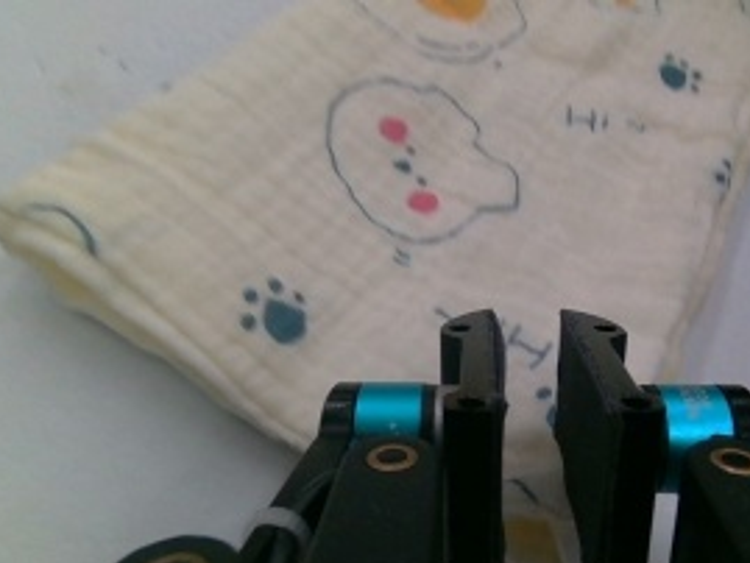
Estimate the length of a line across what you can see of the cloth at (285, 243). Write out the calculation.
Actual span ≈ 17.7 cm
Edges: (4, 243), (720, 243)
Apparent span = 720 − 4 = 716 px
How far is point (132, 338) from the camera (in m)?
0.12
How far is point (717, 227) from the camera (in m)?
0.18
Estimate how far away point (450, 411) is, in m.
0.07
